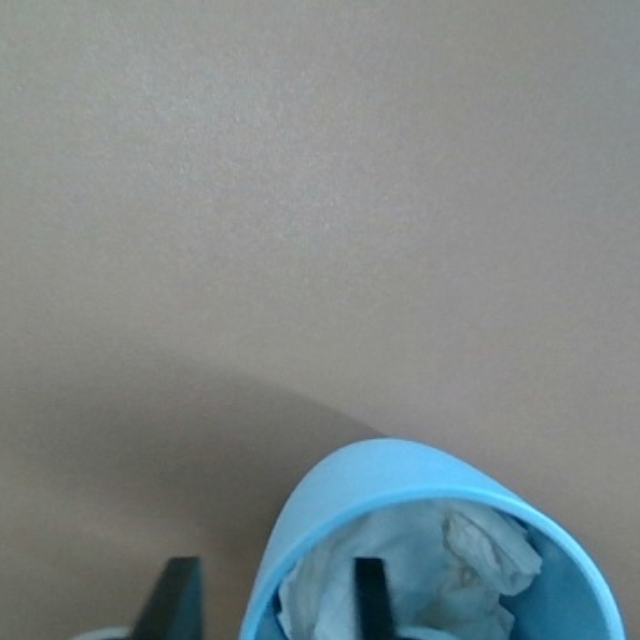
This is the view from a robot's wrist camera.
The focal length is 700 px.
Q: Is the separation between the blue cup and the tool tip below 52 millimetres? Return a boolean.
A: false
